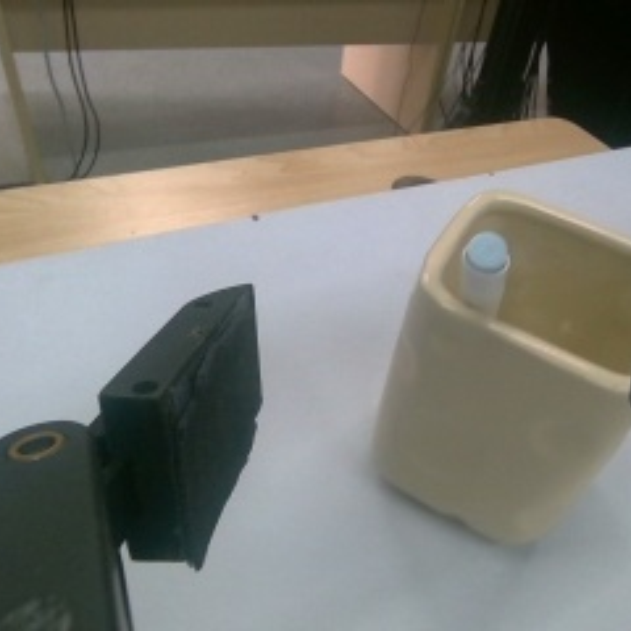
How wide should I open the fingers to get around the white marker pen?
=> 1cm
